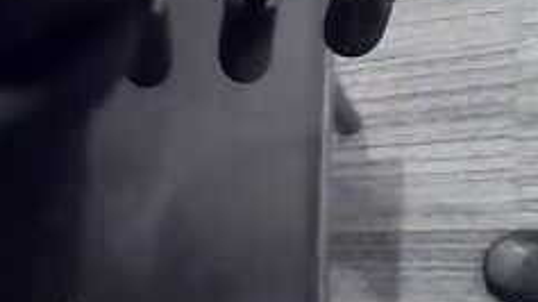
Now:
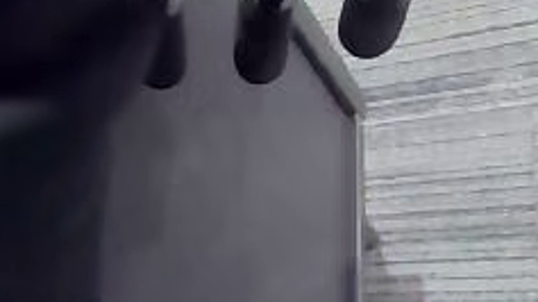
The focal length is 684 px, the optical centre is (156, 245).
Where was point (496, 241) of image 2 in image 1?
[476, 122]
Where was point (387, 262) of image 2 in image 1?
[369, 145]
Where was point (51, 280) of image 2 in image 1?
on the gripper
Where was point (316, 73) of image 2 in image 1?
out of view
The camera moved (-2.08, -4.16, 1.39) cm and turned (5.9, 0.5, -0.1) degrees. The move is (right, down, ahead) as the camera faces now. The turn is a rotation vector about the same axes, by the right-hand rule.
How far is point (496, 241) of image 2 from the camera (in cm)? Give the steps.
Same point in image 1: (476, 122)
Lens distortion: small
Corrected for the turn = (476, 122) rotated by (-5.9, -0.5, 0.1) degrees = (465, 195)
Parallax in y = 195 − 241 = -46 px
Pixels from centre = 195 − 245 = -50 px
Depth = (focal length × move down − pixels from centre × move ahead) ÷ parallax = (684 × (-4.16) − (-50) × 1.39) ÷ (-46) = (-2845.44 − (-69.5)) ÷ (-46) = -2775.94 ÷ (-46) = 60.3 cm
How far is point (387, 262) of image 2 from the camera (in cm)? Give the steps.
Same point in image 1: (369, 145)
Lens distortion: small
Corrected for the turn = (369, 145) rotated by (-5.9, -0.5, 0.1) degrees = (361, 217)
Parallax in y = 217 − 262 = -45 px
Pixels from centre = 217 − 245 = -28 px
Depth = (focal length × move down − pixels from centre × move ahead) ÷ parallax = (684 × (-4.16) − (-28) × 1.39) ÷ (-45) = (-2845.44 − (-38.92)) ÷ (-45) = -2806.52 ÷ (-45) = 62.4 cm
